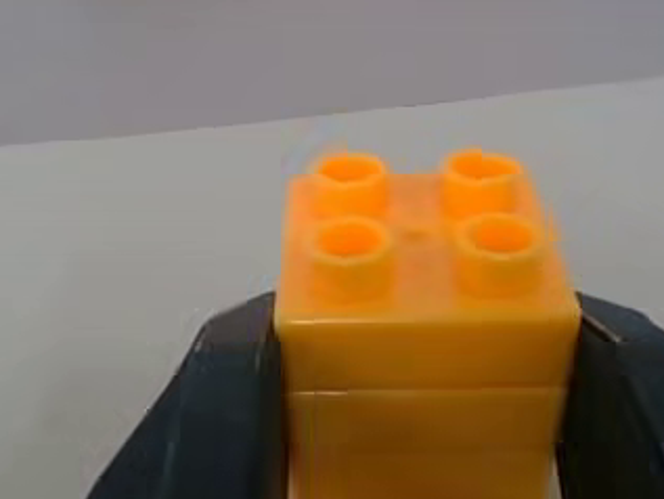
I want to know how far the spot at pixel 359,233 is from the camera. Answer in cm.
That's 8.5 cm.
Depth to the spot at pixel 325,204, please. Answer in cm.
Roughly 9.3 cm.
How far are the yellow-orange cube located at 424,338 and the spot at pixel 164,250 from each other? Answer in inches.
That's roughly 3.3 in.
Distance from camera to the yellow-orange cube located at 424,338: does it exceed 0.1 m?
no
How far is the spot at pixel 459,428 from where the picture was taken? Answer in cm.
Maybe 8.8 cm.
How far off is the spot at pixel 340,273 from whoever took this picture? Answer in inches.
3.2 in.
